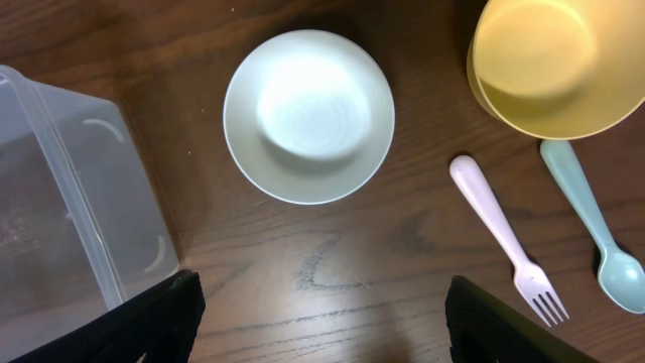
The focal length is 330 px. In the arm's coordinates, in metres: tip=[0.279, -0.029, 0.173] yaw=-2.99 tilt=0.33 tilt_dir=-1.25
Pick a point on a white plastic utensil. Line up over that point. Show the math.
White plastic utensil: pixel (534, 286)
Going straight down, the gripper lands at: (333, 198)
Error right in the image ~ 0.170 m
Error up in the image ~ -0.073 m
Image right, in the arm's axes = (cos(yaw), sin(yaw)) = (cos(-2.99), sin(-2.99)) = (-0.989, -0.151)
Image up, in the arm's axes = (-sin(yaw), cos(yaw)) = (0.151, -0.989)
Move = error right * image right + error up * image up = 0.170 * (-0.989, -0.151) + (-0.073) * (0.151, -0.989) = (-0.179, 0.047) m
Target = tip + move = (0.279, -0.029) + (-0.179, 0.047) = (0.100, 0.018) m
Distance to move = sqrt((-0.179)**2 + 0.047**2) = 0.185 m
Lined up to begin with (within 0.02 m)? 0.185 >= 0.02, so no
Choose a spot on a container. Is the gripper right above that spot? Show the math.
Container: pixel (88, 251)
Going straight down, the gripper lands at: (333, 198)
Error right in the image ~ -0.147 m
Error up in the image ~ -0.019 m
Image right, in the arm's axes = (cos(yaw), sin(yaw)) = (cos(-2.99), sin(-2.99)) = (-0.989, -0.151)
Image up, in the arm's axes = (-sin(yaw), cos(yaw)) = (0.151, -0.989)
Move = error right * image right + error up * image up = -0.147 * (-0.989, -0.151) + (-0.019) * (0.151, -0.989) = (0.143, 0.041) m
Target = tip + move = (0.279, -0.029) + (0.143, 0.041) = (0.422, 0.012) m
Distance to move = sqrt(0.143**2 + 0.041**2) = 0.149 m
Lined up (within 0.02 m)? 0.149 >= 0.02, so no
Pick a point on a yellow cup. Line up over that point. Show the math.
Yellow cup: pixel (556, 53)
Going straight down, the gripper lands at: (333, 198)
Error right in the image ~ 0.172 m
Error up in the image ~ 0.116 m
Image right, in the arm's axes = (cos(yaw), sin(yaw)) = (cos(-2.99), sin(-2.99)) = (-0.989, -0.151)
Image up, in the arm's axes = (-sin(yaw), cos(yaw)) = (0.151, -0.989)
Move = error right * image right + error up * image up = 0.172 * (-0.989, -0.151) + 0.116 * (0.151, -0.989) = (-0.153, -0.141) m
Target = tip + move = (0.279, -0.029) + (-0.153, -0.141) = (0.126, -0.170) m
Distance to move = sqrt((-0.153)**2 + (-0.141)**2) = 0.208 m
Lined up to begin with (within 0.02 m)? 0.208 >= 0.02, so no
